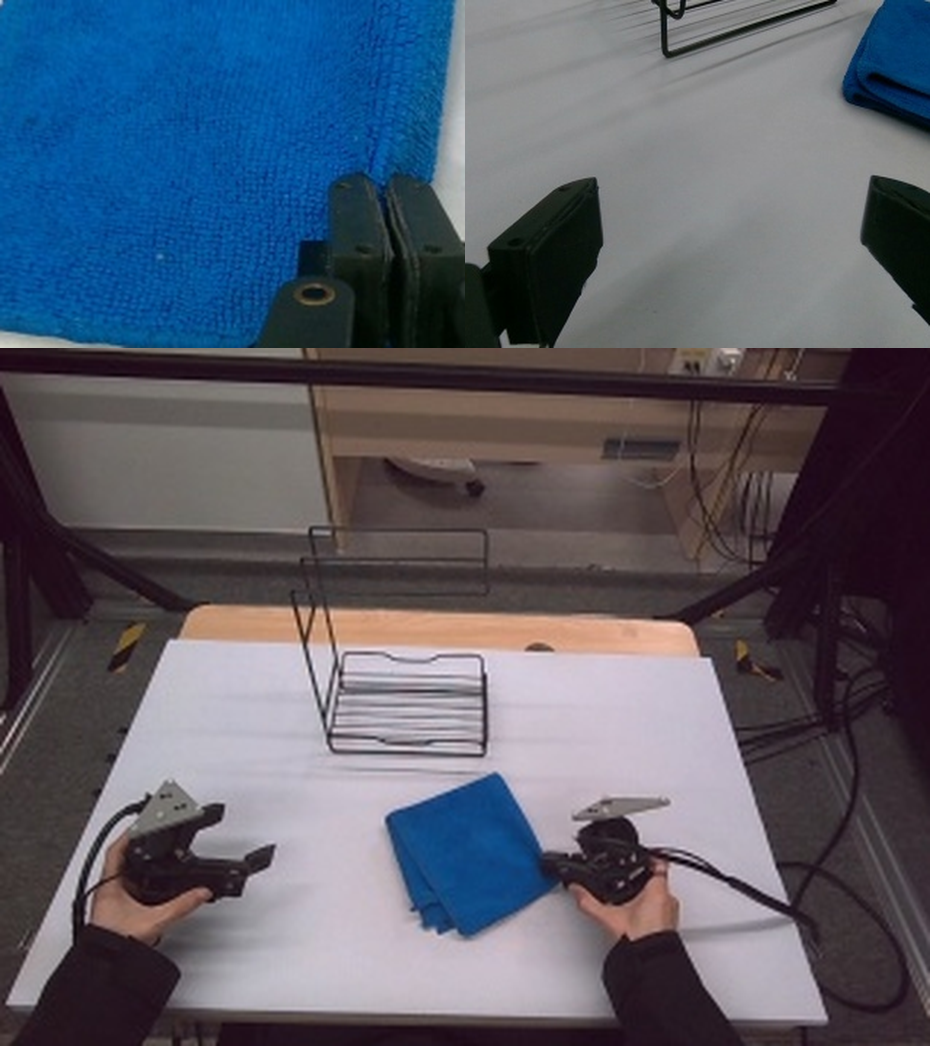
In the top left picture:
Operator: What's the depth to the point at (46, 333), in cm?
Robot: I'd say 13.1 centimetres.
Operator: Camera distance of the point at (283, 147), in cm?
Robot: Somewhere near 12.4 centimetres.
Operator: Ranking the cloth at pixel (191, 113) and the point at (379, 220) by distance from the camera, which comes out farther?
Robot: I think the cloth at pixel (191, 113).
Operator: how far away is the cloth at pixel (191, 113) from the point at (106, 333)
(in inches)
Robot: My estimate is 2.5 inches.
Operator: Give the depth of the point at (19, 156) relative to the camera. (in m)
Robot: The camera is 0.167 metres from the point at (19, 156).
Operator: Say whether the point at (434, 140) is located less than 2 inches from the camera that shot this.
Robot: nope
